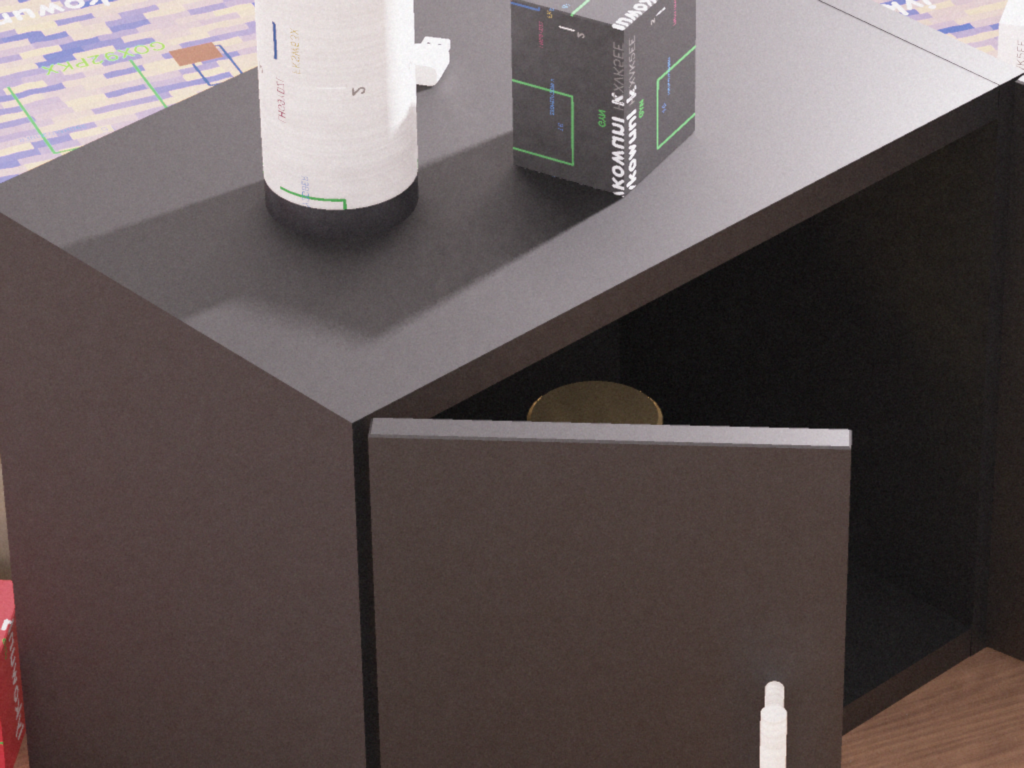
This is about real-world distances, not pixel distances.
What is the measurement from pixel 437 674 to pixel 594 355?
18.89 inches

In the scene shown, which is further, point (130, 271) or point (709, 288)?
point (709, 288)

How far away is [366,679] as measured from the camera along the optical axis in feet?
6.391

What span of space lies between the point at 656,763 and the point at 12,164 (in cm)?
259.9

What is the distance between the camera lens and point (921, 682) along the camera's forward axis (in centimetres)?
225.9

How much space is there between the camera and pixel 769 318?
7.526 ft

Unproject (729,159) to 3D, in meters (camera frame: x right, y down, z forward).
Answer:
(0.098, -0.101, 2.048)

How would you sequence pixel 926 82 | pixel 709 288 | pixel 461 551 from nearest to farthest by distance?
1. pixel 461 551
2. pixel 926 82
3. pixel 709 288

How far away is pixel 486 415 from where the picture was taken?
234.2 centimetres

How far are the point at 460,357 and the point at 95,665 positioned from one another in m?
0.301

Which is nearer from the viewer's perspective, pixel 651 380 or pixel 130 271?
pixel 130 271

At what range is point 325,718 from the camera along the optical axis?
1.982 m

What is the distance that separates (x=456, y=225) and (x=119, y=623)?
250 mm

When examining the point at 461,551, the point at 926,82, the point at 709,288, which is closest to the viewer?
the point at 461,551

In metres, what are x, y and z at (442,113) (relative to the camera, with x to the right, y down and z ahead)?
(-0.032, -0.124, 2.086)

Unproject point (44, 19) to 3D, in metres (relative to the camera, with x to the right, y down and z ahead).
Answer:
(-0.484, -0.377, 4.707)

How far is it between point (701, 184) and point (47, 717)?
1.374 ft

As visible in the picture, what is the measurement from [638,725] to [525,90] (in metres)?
0.291

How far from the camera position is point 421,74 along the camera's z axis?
2.105 meters

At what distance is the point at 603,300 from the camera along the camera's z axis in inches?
77.10

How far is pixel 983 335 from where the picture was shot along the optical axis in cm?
217.7

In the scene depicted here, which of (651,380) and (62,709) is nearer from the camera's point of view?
(62,709)

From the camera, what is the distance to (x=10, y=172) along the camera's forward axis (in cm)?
444.9
